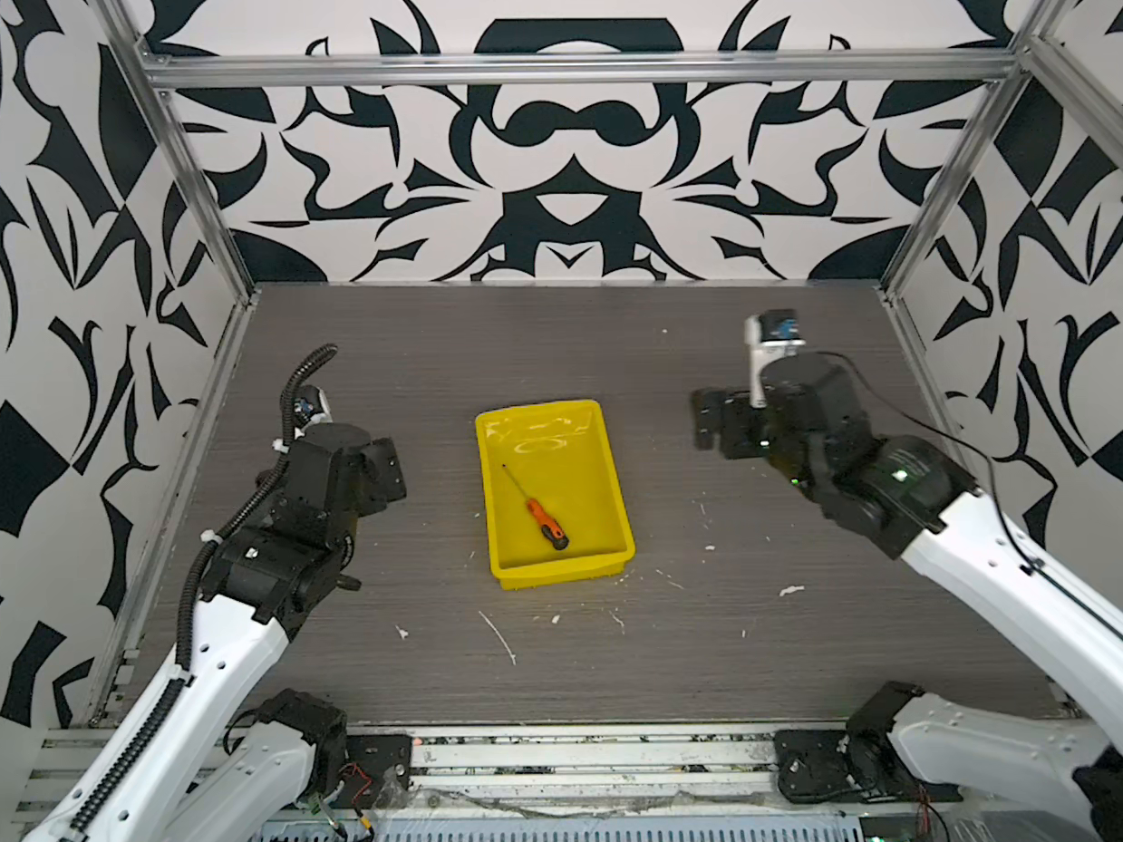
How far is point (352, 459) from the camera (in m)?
0.581
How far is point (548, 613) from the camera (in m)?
0.870
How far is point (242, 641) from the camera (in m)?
0.484
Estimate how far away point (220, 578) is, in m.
0.518
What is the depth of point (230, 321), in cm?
126.2
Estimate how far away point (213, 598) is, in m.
0.505
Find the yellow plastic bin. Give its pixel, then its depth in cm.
(557, 510), 94.6 cm
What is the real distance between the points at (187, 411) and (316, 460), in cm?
68.6
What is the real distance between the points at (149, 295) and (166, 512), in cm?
31.9
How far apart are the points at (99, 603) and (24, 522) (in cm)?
18.0
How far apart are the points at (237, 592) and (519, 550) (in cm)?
46.1
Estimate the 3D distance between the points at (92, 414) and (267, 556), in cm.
50.7
